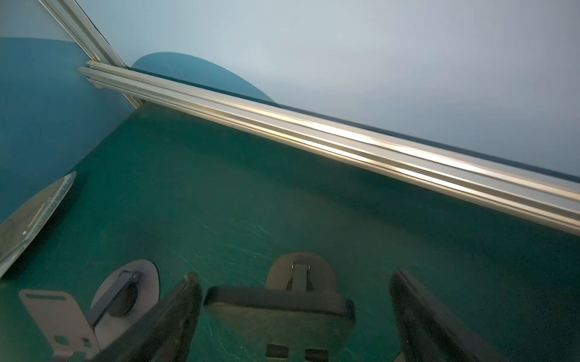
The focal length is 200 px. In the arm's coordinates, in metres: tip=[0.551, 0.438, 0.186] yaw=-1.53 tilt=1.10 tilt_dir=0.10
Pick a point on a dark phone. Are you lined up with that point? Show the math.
Dark phone: at (278, 302)
Spot straight below the gripper: (288, 282)
Gap right in the picture ~ -0.004 m
Gap up in the picture ~ -0.008 m
Picture right, in the arm's axes = (cos(yaw), sin(yaw)) = (cos(-1.53), sin(-1.53)) = (0.041, -0.999)
Picture up, in the arm's axes = (-sin(yaw), cos(yaw)) = (0.999, 0.041)
Move = gap right * picture right + gap up * picture up = -0.004 * (0.041, -0.999) + (-0.008) * (0.999, 0.041) = (-0.008, 0.004) m
Goal = tip + move = (0.551, 0.438) + (-0.008, 0.004) = (0.543, 0.442) m
Length of the move = sqrt((-0.008)**2 + 0.004**2) = 0.009 m
Lined up (within 0.02 m)? 0.009 < 0.02, so yes
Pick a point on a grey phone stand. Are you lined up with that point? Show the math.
Grey phone stand: at (299, 273)
Spot straight below the gripper: (288, 282)
Gap right in the picture ~ -0.006 m (as if seen from straight overhead; perspective puts the point's pixel right of the landing spot)
Gap up in the picture ~ 0.030 m
Picture right, in the arm's axes = (cos(yaw), sin(yaw)) = (cos(-1.53), sin(-1.53)) = (0.041, -0.999)
Picture up, in the arm's axes = (-sin(yaw), cos(yaw)) = (0.999, 0.041)
Move = gap right * picture right + gap up * picture up = -0.006 * (0.041, -0.999) + 0.030 * (0.999, 0.041) = (0.030, 0.007) m
Goal = tip + move = (0.551, 0.438) + (0.030, 0.007) = (0.581, 0.445) m
Length of the move = sqrt(0.030**2 + 0.007**2) = 0.031 m
Lined up (within 0.02 m)? 0.031 >= 0.02, so no
